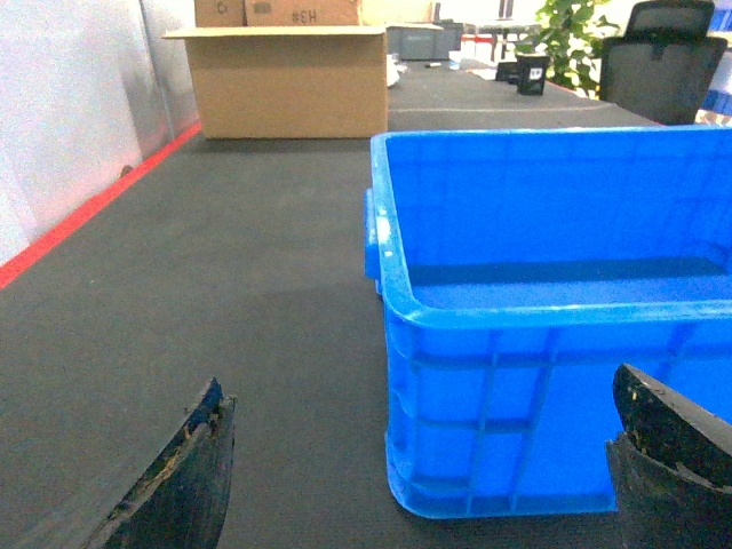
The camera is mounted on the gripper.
**how much farther is the spot at pixel (215, 344) compared to the spot at pixel (196, 484)**
381 mm.

**how much farther is the spot at pixel (74, 158) compared to the spot at pixel (277, 336)**
323 mm.

**how much farther is the spot at pixel (270, 158) compared to the spot at pixel (176, 227)**
301 mm.

